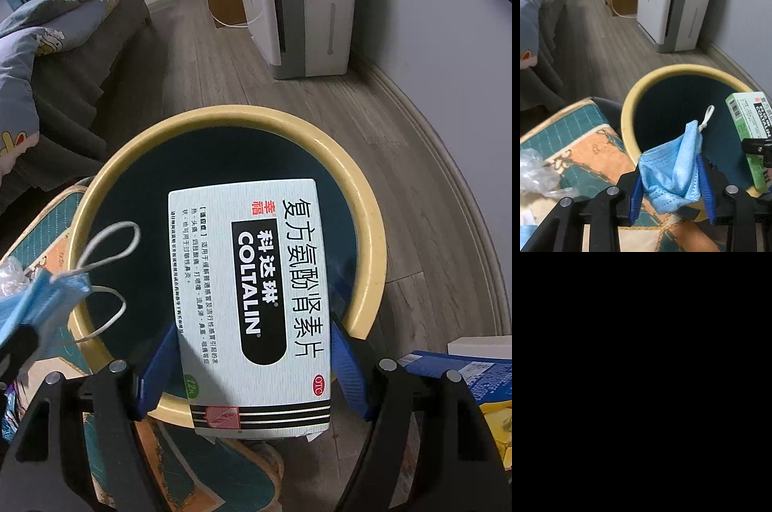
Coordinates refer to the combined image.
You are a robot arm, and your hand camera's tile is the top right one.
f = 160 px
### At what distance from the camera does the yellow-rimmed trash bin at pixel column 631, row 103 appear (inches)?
9.1 in

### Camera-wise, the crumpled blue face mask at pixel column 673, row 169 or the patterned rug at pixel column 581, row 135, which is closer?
The crumpled blue face mask

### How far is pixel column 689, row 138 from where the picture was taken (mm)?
122 mm

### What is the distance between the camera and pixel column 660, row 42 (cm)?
71.9 cm

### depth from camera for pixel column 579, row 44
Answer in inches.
31.7 in

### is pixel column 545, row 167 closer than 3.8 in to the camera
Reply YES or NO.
NO

